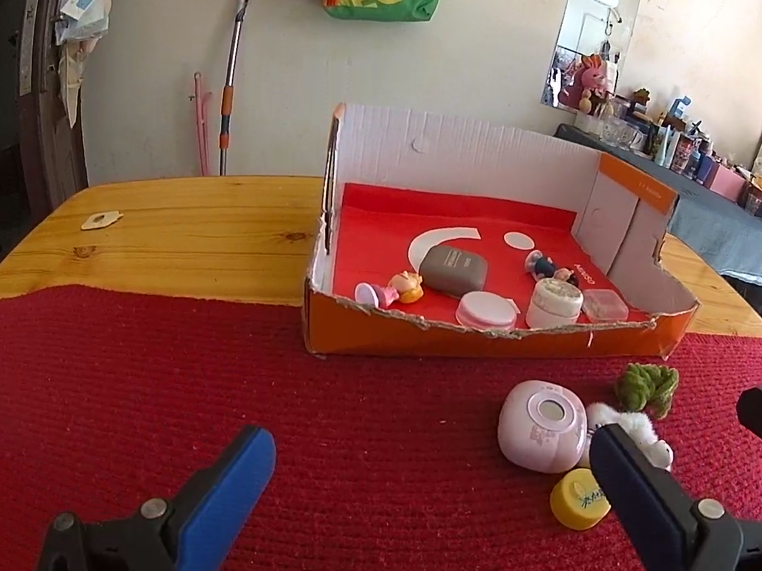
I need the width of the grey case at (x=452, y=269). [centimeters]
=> Looks like 4.8 centimeters.
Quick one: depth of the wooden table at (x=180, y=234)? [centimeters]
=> I'd estimate 29.5 centimeters.
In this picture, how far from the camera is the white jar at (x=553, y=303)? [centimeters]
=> It's 23.9 centimeters away.
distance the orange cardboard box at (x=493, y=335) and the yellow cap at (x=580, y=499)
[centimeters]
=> Approximately 9.1 centimeters.
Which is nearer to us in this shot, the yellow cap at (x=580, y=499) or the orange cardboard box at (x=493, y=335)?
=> That's the yellow cap.
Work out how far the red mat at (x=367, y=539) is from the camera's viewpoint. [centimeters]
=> The red mat at (x=367, y=539) sits about 13.6 centimeters away.
